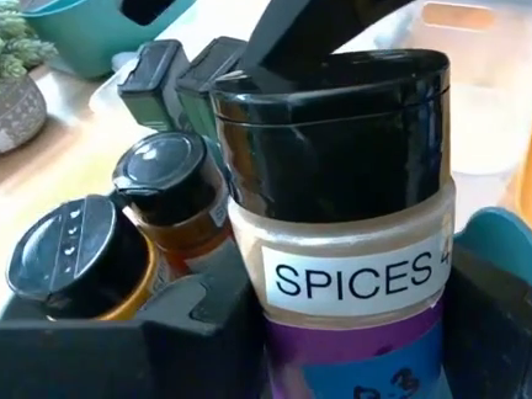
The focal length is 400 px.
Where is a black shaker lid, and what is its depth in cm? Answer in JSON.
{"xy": [352, 85], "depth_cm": 5.9}
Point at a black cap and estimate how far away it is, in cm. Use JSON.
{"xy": [79, 261], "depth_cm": 13.7}
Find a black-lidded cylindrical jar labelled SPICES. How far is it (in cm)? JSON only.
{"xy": [169, 184], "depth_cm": 16.6}
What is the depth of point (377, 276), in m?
0.067
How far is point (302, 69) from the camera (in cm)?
7.8
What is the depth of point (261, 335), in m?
0.086
